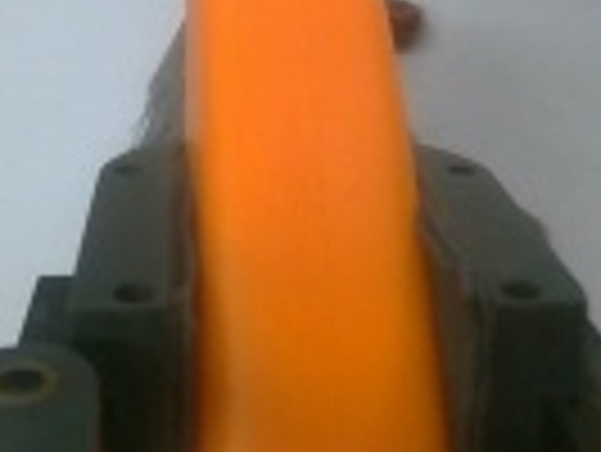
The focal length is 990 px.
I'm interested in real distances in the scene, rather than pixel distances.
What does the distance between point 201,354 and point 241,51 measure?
2.8cm

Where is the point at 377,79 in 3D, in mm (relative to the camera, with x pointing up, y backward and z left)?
(14, -91, -7)

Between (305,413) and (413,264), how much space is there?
0.056ft

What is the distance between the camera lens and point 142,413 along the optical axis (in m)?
0.07

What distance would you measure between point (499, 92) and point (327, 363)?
0.310 ft

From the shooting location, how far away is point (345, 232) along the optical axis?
3.28 inches

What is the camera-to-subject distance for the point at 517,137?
0.16 m

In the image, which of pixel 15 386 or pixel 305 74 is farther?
pixel 305 74

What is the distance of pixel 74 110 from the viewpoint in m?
0.19

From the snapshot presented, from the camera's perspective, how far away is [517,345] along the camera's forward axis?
0.07m

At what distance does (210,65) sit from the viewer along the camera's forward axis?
9.1 centimetres

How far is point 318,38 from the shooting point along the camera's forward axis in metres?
0.09

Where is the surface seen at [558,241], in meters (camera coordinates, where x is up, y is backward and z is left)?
(-0.002, -0.145, -0.036)

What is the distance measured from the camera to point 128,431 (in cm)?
7.5

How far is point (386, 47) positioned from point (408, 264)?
0.076 feet

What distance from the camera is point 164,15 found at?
0.645 feet

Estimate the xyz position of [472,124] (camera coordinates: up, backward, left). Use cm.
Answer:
(1.6, -16.0, -2.7)
